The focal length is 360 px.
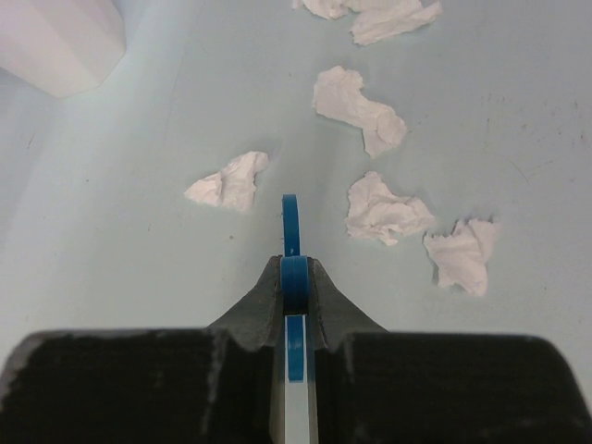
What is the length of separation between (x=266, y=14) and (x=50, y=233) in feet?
1.316

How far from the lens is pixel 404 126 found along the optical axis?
40.4cm

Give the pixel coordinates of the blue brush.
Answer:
[290, 222]

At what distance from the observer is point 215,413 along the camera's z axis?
0.102 ft

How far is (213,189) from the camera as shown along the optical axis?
424mm

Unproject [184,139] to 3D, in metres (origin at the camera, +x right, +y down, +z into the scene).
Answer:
(-0.145, -0.107, 0.452)

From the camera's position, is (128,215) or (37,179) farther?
(37,179)

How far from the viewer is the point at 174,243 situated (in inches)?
16.33

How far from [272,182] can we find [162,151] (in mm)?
153

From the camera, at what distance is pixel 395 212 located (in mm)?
378

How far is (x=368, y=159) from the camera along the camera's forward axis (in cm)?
40.2

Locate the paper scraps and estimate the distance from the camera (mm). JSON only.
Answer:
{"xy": [384, 211], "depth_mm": 380}

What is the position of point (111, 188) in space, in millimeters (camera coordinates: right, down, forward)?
(-237, -46, 451)

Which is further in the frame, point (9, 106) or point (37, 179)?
point (9, 106)

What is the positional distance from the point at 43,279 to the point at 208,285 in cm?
21.4

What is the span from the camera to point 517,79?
1.306 feet

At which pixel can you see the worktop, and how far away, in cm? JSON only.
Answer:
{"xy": [121, 259], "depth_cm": 42.1}

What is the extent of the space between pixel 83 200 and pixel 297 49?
1.091 feet

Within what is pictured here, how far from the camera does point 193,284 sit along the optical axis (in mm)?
397

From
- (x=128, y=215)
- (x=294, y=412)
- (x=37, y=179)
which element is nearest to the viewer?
(x=294, y=412)
